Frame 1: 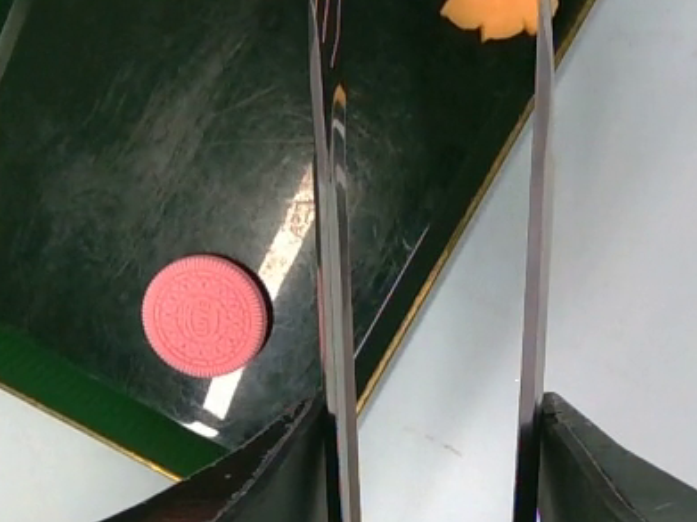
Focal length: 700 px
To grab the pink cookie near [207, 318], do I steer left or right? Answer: Left
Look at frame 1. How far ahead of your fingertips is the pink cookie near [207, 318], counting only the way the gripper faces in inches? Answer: 3.1 inches
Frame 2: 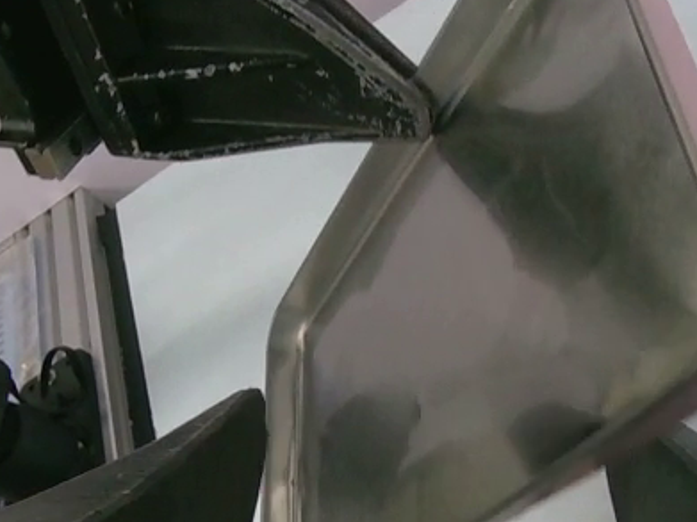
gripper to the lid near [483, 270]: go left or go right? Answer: Right
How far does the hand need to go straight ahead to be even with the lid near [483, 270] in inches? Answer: 1.0 inches
